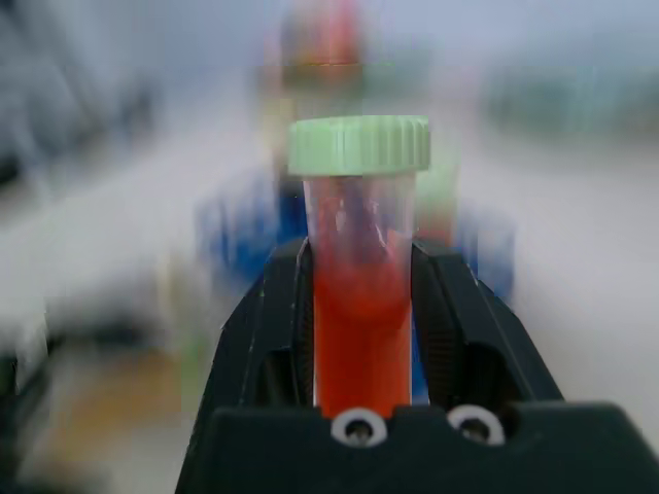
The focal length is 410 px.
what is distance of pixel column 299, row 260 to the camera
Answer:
about 89mm
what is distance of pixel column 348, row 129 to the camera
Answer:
about 80mm
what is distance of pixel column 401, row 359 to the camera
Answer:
about 107mm
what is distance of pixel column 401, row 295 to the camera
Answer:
about 100mm
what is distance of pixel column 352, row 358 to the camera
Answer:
about 102mm
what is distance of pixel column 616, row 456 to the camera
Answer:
about 51mm
